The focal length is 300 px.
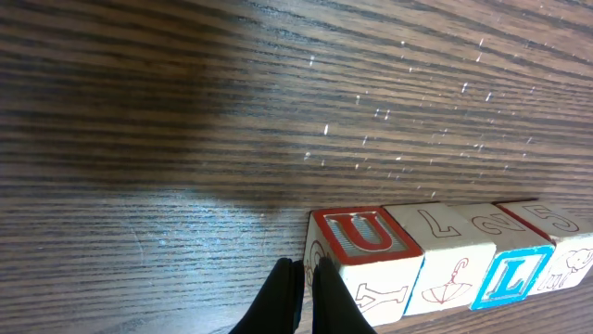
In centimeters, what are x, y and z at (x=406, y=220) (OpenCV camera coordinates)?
(4.2, 2.0, 11.5)

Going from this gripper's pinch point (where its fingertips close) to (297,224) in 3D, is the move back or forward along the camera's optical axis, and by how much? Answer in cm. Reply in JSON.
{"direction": "forward", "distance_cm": 2.0}

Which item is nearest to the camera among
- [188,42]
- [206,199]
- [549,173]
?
[188,42]

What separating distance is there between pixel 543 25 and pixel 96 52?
0.469ft

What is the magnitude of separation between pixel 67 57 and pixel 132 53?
15 millimetres

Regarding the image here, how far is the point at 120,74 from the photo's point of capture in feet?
0.26

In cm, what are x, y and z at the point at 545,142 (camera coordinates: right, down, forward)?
(11.0, -1.1, 13.3)

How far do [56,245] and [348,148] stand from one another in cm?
10.0

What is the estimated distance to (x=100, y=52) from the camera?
0.07m

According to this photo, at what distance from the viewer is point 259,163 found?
0.10m

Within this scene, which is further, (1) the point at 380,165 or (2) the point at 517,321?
(2) the point at 517,321

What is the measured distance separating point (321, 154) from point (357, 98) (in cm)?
2.2

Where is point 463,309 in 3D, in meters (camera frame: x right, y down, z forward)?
(0.098, 0.084, 0.177)

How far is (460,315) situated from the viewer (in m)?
0.18

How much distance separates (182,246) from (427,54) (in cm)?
10.6

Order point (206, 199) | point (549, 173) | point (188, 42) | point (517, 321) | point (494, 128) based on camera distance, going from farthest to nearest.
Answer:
point (517, 321), point (549, 173), point (494, 128), point (206, 199), point (188, 42)

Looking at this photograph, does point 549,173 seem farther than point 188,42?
Yes

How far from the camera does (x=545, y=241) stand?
0.378 ft

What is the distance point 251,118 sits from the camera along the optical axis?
9.3 centimetres

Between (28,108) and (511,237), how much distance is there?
16.2 cm

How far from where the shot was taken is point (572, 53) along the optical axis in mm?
115

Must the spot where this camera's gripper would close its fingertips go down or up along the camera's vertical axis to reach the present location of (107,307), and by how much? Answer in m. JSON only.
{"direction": "down", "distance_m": 0.017}

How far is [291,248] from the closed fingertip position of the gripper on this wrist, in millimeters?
25

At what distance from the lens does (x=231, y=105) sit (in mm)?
89

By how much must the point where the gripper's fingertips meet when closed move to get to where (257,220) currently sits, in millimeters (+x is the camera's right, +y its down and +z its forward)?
(-14, -15, 15)

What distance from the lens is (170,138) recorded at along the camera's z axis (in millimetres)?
89

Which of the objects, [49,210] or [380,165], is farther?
[380,165]
